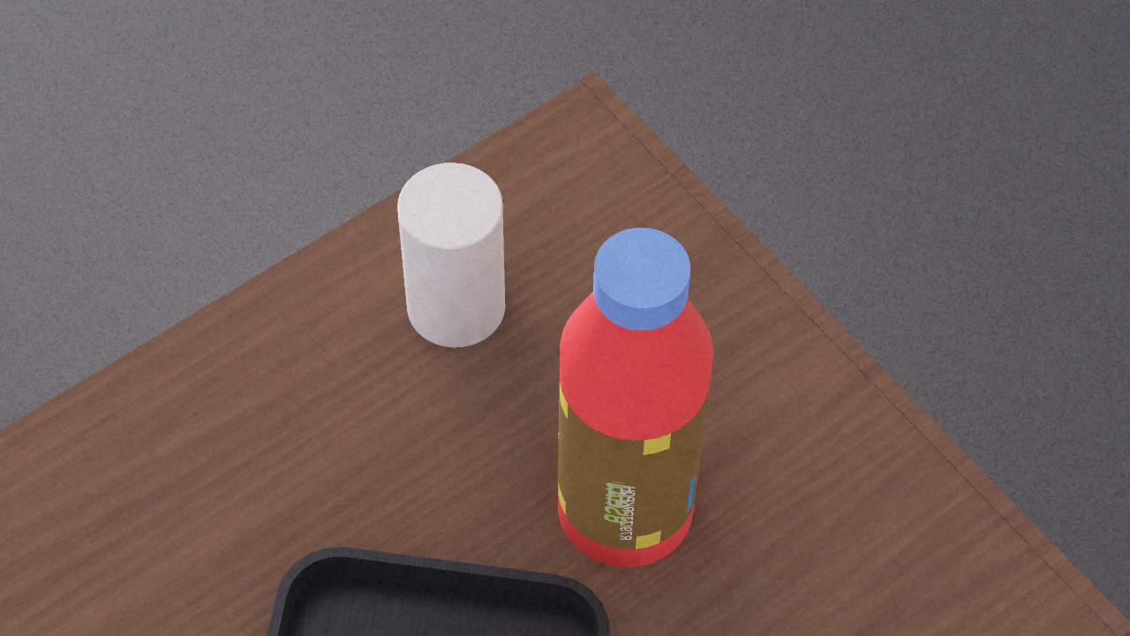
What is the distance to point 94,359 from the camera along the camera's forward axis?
1718 millimetres

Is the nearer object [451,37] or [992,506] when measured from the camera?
[992,506]

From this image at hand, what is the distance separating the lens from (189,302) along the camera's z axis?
5.732ft

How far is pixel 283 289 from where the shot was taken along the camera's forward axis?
0.874 metres

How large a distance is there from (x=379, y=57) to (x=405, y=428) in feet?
3.527

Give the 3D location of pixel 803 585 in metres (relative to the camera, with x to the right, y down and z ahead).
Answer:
(0.087, 0.097, 0.808)

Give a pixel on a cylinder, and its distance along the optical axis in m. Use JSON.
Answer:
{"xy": [453, 253], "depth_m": 0.804}

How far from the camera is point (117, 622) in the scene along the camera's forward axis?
79.8 cm

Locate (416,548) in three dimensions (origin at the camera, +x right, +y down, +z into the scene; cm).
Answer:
(-5.5, 8.5, 81.4)

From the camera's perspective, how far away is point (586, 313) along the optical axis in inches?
27.99

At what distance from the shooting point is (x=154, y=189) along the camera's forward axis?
1805mm

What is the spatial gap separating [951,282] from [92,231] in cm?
68.9

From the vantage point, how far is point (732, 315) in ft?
2.852

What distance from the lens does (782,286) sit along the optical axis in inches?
34.49

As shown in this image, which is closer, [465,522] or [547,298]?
[465,522]

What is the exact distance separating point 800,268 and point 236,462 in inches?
39.05

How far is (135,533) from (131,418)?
49 millimetres
